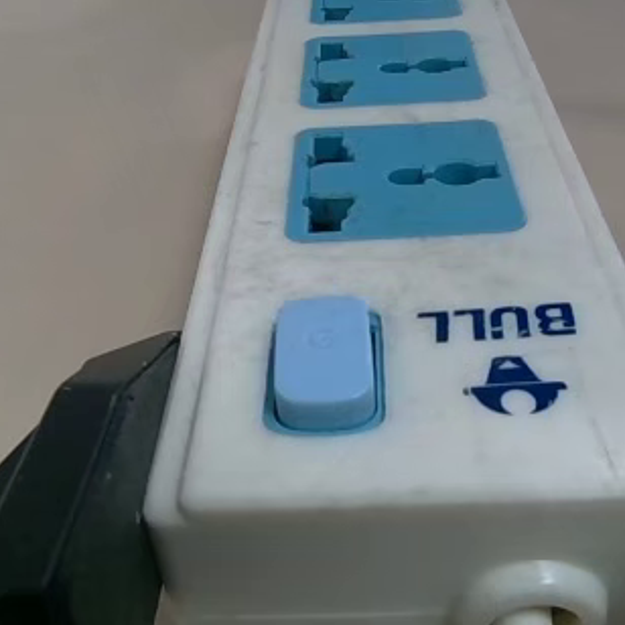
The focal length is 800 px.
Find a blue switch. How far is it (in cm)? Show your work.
Pixel: (325, 372)
Edge pixels: (273, 367), (374, 361)
Size in the image = √((374 − 273)² + (367 − 361)²) = 101 px
Real size ≈ 1.0 cm
Depth = focal length × real size ÷ size in the image = 800 × 1.0 ÷ 101 = 7.9 cm
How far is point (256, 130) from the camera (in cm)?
13.5
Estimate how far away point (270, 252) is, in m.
0.103
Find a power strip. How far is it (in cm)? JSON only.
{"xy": [429, 437], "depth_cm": 7.7}
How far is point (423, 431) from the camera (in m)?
0.078
